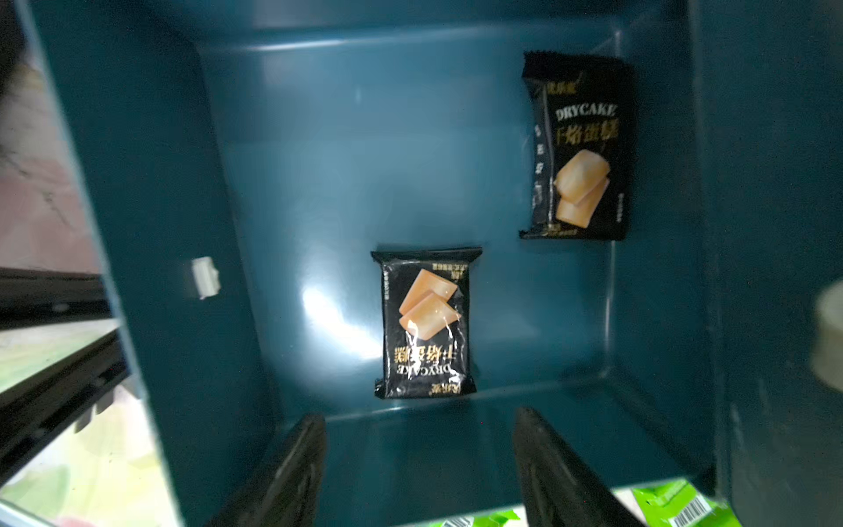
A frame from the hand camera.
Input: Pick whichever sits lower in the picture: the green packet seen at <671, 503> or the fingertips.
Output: The green packet seen at <671, 503>
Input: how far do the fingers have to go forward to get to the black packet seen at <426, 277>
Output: About 2.3 inches
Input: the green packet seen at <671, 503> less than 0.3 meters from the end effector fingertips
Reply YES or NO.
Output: YES
